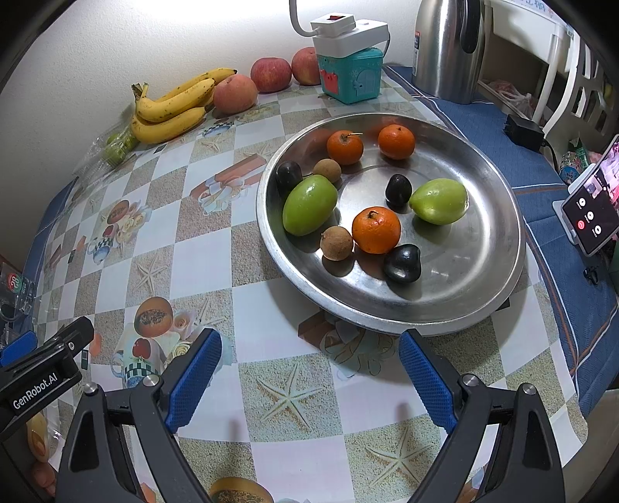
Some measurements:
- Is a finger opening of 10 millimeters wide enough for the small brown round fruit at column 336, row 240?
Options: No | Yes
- No
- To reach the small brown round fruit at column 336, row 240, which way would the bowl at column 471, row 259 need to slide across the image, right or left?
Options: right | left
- left
